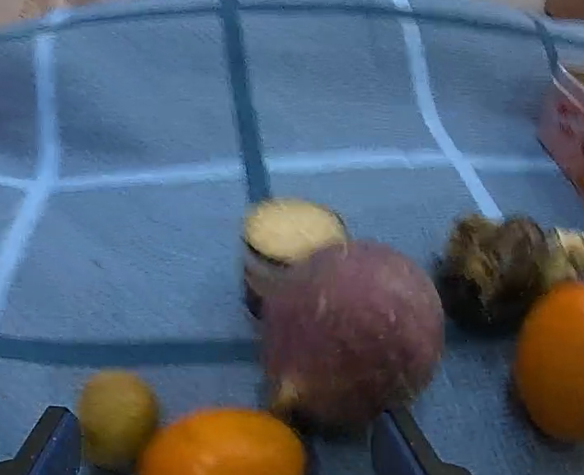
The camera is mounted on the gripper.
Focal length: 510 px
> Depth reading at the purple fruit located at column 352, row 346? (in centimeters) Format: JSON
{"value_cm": 11.8}
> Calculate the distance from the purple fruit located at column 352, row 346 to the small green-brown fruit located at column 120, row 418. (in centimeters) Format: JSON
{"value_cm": 6.2}
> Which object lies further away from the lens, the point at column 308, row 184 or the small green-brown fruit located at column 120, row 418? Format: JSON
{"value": "point at column 308, row 184"}
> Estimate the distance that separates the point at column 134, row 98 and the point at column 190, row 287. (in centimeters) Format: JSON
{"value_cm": 12.4}
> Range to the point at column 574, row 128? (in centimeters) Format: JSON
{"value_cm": 24.5}
